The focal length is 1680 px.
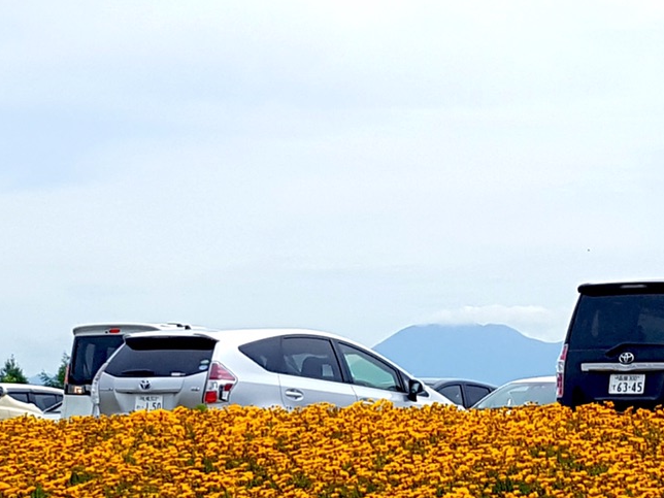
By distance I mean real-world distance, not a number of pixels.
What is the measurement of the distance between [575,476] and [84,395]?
9.88m

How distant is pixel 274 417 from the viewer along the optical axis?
13854 mm

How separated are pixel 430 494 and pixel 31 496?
2873mm

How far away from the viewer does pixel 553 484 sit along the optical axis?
10.6 meters

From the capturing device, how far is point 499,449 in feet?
37.9

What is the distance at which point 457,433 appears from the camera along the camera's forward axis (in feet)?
40.8

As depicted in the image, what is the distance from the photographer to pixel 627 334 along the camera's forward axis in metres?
14.8

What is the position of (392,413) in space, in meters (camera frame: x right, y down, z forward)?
(0.50, 1.36, 13.88)

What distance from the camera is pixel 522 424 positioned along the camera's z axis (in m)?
12.9

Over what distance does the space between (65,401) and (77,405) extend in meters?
0.14

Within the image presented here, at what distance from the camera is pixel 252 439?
41.6 feet

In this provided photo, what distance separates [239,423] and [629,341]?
3.62 metres

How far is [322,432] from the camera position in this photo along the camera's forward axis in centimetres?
1284

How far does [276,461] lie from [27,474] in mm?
1793

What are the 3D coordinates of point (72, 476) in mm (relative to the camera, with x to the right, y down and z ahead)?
(-1822, 1607, 12028)

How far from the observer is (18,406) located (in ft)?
65.4

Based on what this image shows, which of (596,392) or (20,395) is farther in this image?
(20,395)

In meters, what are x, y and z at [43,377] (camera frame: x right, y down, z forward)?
(-7.59, 3.40, 45.07)

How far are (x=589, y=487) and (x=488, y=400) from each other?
8.16m
